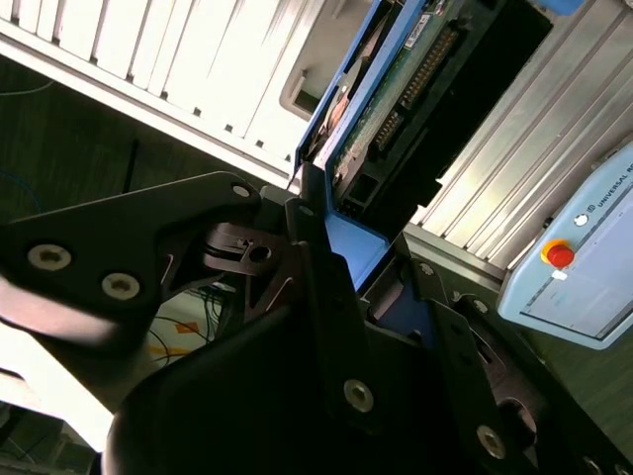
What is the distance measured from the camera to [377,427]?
0.208 ft

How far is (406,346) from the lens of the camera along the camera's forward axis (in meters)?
0.092

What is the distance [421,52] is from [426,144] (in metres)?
0.027

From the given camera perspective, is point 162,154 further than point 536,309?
Yes

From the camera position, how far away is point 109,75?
1.415ft

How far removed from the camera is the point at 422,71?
0.376ft

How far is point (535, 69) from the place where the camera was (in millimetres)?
432

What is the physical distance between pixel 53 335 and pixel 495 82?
0.403ft

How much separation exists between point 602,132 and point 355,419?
55.2 cm

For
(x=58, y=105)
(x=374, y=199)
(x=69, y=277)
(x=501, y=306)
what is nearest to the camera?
(x=69, y=277)

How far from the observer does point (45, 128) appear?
4.221 feet

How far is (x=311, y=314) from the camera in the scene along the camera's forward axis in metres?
0.080

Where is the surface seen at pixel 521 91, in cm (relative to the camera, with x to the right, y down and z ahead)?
(23.6, -16.4, 44.3)

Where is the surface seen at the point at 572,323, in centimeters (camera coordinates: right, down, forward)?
(38.3, 13.1, 57.8)

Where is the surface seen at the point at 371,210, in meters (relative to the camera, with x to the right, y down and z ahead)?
(0.019, -0.008, 0.133)

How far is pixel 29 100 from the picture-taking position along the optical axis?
1.242 meters

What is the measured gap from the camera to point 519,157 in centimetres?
48.4

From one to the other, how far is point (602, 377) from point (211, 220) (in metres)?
2.457

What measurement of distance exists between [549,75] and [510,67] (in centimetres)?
40.8

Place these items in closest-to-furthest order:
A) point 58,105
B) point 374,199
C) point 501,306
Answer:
point 374,199
point 501,306
point 58,105

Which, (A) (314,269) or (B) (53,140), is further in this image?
(B) (53,140)

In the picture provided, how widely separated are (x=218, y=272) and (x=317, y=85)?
370mm

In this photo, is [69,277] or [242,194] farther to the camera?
[242,194]
